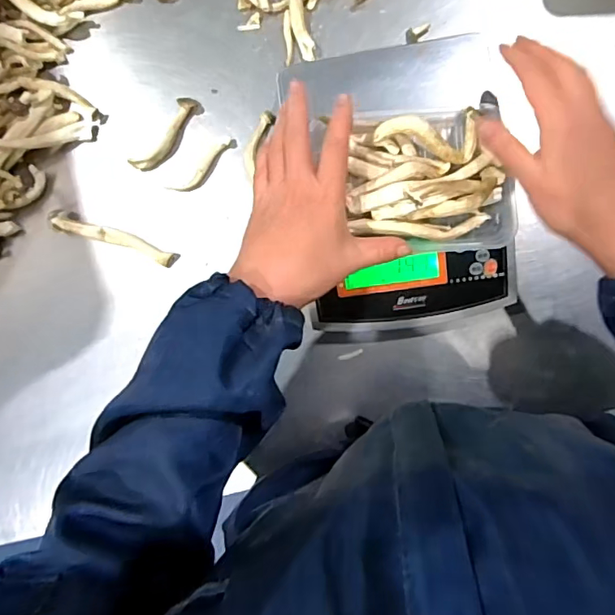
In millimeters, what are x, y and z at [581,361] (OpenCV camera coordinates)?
(260, 50, 460)

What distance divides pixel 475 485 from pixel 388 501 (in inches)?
1.51

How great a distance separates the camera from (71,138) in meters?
0.521

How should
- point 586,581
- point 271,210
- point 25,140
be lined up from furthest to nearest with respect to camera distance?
point 25,140
point 271,210
point 586,581

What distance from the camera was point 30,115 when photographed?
0.513 m

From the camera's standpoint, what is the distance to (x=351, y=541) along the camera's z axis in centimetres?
21.5

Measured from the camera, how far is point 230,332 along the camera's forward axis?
0.302 m

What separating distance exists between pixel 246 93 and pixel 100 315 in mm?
275

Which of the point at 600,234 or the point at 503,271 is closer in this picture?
the point at 600,234

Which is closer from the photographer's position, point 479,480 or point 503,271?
point 479,480

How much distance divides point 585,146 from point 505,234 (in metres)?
0.128

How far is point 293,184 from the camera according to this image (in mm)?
344

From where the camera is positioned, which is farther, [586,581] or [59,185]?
[59,185]

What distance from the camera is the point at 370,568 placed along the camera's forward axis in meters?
0.202

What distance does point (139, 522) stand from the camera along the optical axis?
1.009 feet

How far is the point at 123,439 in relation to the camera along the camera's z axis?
33.2 cm

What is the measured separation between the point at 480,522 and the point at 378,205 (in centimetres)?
23.6

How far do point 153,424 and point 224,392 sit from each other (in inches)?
2.32

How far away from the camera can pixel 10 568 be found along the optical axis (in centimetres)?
31.8

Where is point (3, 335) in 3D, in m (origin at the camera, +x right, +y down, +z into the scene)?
(-0.313, 0.025, 0.548)

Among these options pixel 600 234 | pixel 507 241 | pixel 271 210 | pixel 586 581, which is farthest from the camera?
pixel 507 241

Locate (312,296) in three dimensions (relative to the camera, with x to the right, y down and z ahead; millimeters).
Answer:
(5, -8, 336)

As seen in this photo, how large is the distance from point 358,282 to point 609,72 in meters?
0.333
